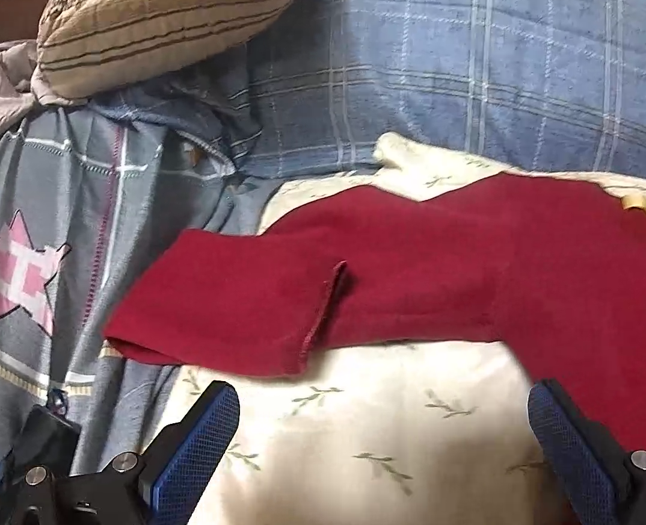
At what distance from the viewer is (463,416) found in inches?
6.59

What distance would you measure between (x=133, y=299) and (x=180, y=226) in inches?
5.06

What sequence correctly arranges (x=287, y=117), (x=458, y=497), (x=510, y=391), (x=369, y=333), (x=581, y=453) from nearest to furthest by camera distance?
(x=581, y=453)
(x=458, y=497)
(x=510, y=391)
(x=369, y=333)
(x=287, y=117)

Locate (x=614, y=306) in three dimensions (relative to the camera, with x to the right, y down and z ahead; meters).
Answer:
(0.178, 0.026, 0.177)

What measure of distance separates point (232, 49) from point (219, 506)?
453 mm

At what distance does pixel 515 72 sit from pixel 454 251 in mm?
262

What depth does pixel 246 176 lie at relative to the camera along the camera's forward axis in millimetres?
460

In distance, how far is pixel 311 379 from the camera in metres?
0.198

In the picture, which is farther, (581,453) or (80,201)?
(80,201)

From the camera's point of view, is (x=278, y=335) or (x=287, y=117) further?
(x=287, y=117)

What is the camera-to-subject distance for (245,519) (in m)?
0.141

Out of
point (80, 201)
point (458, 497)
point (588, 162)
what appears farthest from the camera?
point (588, 162)

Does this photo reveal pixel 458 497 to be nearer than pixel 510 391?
Yes

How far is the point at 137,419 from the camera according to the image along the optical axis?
0.194m

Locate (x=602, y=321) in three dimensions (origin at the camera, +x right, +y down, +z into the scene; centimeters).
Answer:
(16.3, 3.4, 17.1)

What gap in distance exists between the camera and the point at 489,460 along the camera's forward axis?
0.146 m

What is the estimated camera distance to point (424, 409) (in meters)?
0.176

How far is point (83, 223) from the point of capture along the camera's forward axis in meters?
0.286

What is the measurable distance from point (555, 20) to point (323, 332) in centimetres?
41.7

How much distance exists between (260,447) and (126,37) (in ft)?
1.163

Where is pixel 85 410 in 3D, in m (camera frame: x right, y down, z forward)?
(-0.169, 0.096, 0.203)

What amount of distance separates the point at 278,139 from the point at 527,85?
1.000ft

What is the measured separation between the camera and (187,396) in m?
0.205
